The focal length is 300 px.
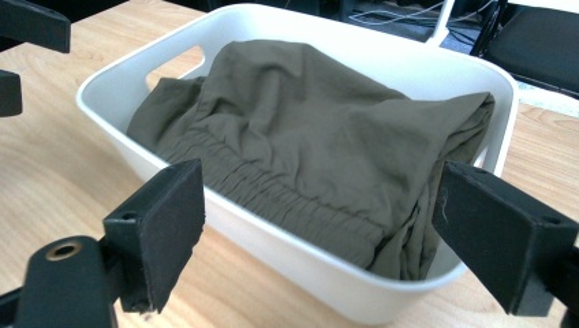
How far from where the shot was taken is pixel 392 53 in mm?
260

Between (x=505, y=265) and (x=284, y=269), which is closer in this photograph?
(x=505, y=265)

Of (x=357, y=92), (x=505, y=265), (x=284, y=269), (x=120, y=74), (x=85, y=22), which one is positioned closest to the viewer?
(x=505, y=265)

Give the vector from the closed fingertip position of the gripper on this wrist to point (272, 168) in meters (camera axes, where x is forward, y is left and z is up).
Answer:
(0.122, 0.022, 0.003)

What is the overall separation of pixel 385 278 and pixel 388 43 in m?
0.194

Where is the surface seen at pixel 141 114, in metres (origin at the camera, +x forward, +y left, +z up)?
(0.257, 0.128, 0.043)

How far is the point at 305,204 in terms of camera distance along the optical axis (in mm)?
214

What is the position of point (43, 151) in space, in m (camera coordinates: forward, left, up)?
(0.309, 0.258, 0.013)

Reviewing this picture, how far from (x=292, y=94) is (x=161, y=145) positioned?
5.09 inches

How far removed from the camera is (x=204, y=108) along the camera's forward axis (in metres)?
0.260

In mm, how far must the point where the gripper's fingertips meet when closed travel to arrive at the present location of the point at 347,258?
90

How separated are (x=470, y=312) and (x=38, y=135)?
1.428ft

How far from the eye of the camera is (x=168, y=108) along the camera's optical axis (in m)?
0.269

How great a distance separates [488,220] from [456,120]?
0.490ft

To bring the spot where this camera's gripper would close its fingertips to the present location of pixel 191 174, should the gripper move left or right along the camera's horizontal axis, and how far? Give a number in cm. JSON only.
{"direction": "left", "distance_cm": 3.7}

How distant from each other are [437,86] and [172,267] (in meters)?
0.253

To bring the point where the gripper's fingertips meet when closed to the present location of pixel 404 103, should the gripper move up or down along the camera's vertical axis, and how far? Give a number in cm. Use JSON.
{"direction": "up", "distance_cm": 5.6}

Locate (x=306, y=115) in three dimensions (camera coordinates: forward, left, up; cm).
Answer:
(29.5, -1.7, 4.8)

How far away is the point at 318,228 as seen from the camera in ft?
0.652

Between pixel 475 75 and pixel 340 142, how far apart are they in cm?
11.6

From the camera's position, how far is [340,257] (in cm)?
18.3

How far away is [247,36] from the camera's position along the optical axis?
32.8cm

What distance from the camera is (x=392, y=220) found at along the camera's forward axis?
0.194m

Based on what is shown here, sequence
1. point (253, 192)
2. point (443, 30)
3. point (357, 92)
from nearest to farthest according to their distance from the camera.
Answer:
1. point (253, 192)
2. point (357, 92)
3. point (443, 30)

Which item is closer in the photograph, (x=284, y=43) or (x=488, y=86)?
(x=488, y=86)

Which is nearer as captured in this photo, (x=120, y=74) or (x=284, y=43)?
(x=120, y=74)

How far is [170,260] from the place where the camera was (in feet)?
0.244
